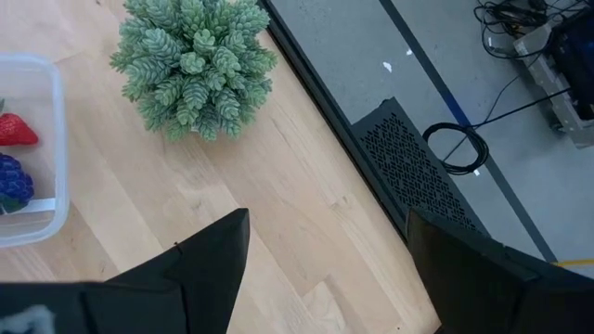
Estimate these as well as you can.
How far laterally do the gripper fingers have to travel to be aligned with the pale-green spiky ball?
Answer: left by 0.096 metres
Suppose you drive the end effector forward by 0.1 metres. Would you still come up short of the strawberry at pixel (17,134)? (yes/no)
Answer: yes
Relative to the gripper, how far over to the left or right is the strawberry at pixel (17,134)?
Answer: left by 0.284 metres
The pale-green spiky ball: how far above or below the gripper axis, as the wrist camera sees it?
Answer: up by 0.054 metres
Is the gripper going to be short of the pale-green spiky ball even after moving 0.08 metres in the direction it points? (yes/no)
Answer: yes
